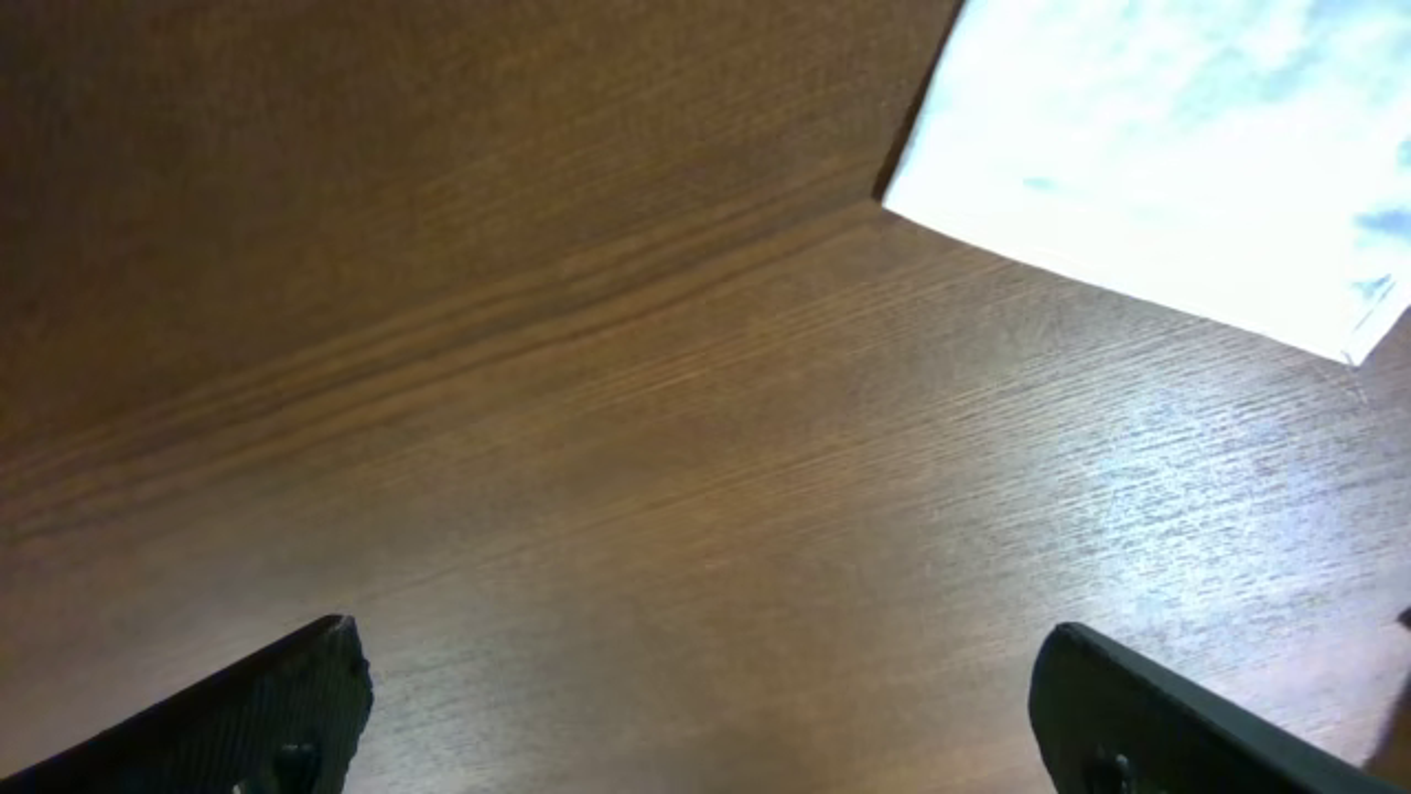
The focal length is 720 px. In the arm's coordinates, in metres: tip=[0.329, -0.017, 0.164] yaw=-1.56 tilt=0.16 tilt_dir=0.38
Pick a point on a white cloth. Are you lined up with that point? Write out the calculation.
White cloth: at (1158, 146)
Where the gripper would land: (728, 357)
Gap right in the image ~ 0.138 m
Gap up in the image ~ 0.075 m
Image right, in the arm's axes = (cos(yaw), sin(yaw)) = (cos(-1.56), sin(-1.56)) = (0.011, -1.000)
Image up, in the arm's axes = (-sin(yaw), cos(yaw)) = (1.000, 0.011)
Move = gap right * image right + gap up * image up = 0.138 * (0.011, -1.000) + 0.075 * (1.000, 0.011) = (0.077, -0.137) m
New position = tip + move = (0.329, -0.017) + (0.077, -0.137) = (0.406, -0.154) m
Distance to move = sqrt(0.077**2 + (-0.137)**2) = 0.157 m
Lined up (within 0.02 m)? 0.157 >= 0.02, so no
